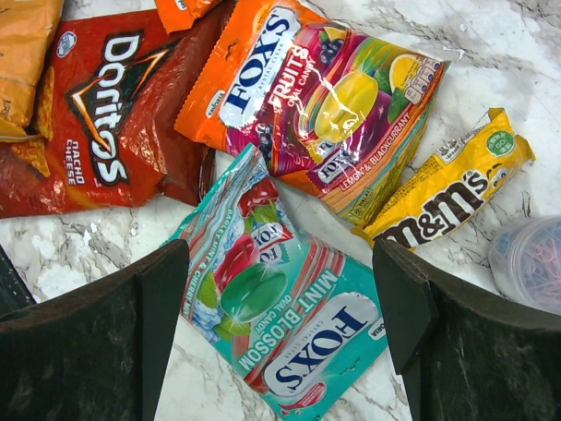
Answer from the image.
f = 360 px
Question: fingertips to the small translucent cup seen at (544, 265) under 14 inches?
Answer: Yes.

